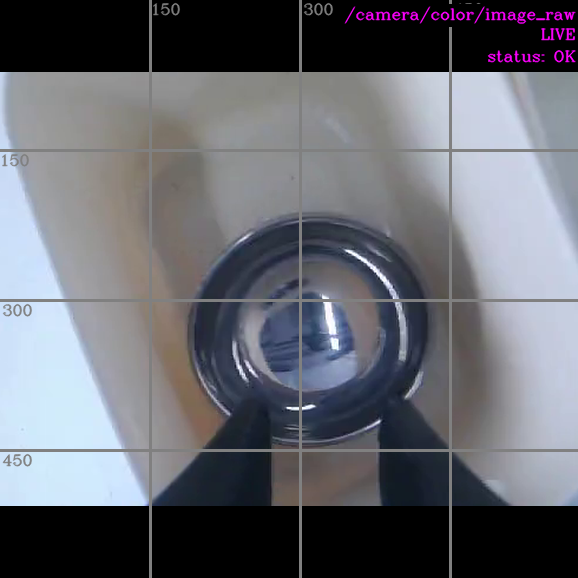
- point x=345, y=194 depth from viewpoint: 0.363 metres
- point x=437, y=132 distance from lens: 0.267 metres
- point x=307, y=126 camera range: 0.366 metres
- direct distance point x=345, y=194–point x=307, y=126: 0.049 metres
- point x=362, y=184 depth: 0.360 metres
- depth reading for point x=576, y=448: 0.221 metres
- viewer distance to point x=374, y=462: 0.345 metres
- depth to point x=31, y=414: 0.351 metres
